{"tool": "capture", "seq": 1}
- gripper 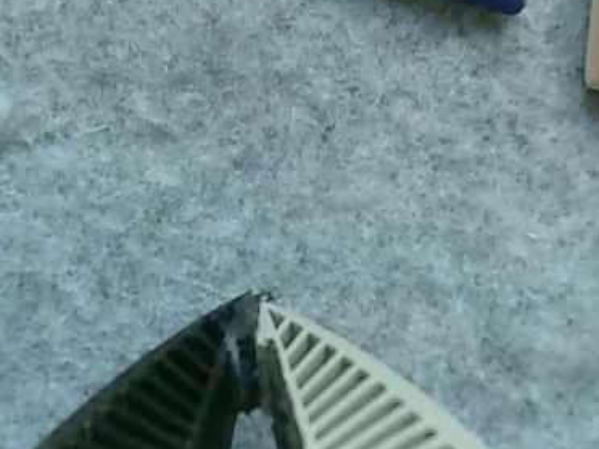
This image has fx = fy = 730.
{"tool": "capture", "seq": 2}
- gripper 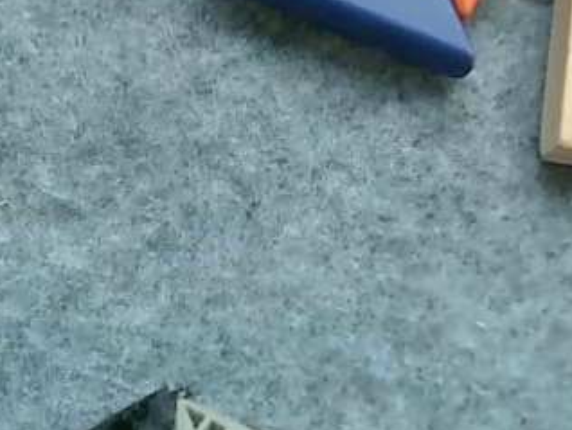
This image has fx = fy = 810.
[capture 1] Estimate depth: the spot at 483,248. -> Approximately 13.5cm
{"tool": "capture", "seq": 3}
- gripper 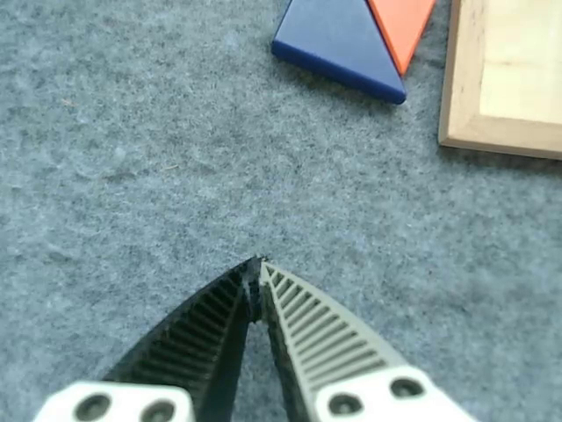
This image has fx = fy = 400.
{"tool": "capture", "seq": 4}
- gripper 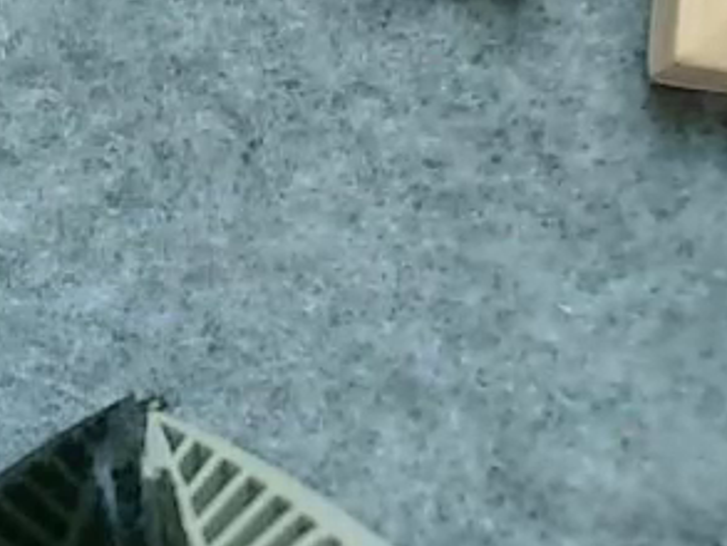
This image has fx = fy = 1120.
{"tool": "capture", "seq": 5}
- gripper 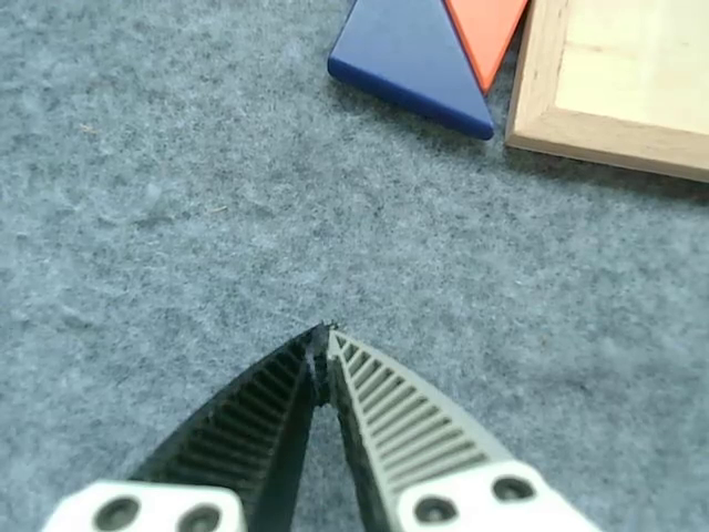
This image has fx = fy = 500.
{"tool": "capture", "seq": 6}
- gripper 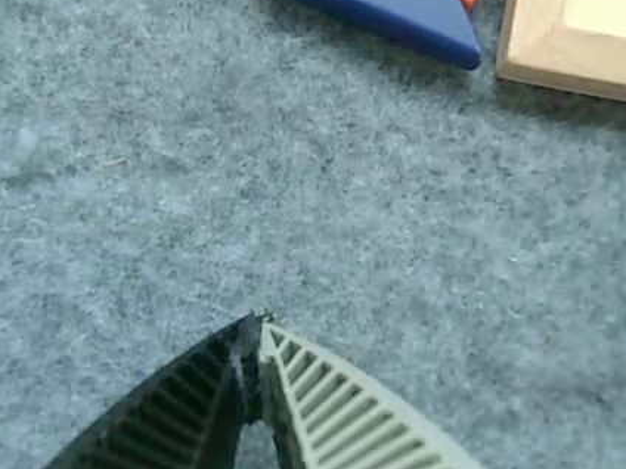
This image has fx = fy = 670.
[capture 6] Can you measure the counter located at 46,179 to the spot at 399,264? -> Approximately 7.3cm
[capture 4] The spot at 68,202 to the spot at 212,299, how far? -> Approximately 2.1cm
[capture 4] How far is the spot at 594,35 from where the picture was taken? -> Approximately 14.4cm
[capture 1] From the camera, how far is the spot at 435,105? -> Approximately 13.5cm
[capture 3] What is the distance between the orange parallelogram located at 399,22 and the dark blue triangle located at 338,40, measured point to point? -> Approximately 2.1cm
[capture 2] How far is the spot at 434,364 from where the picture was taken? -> Approximately 13.5cm
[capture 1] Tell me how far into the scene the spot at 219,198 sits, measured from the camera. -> Approximately 13.7cm
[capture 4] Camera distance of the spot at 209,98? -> Approximately 13.7cm
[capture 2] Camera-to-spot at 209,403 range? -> Approximately 13.0cm
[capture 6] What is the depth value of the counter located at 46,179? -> Approximately 13.3cm
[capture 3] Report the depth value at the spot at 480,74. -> Approximately 13.2cm
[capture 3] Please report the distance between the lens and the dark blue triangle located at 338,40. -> Approximately 13.2cm
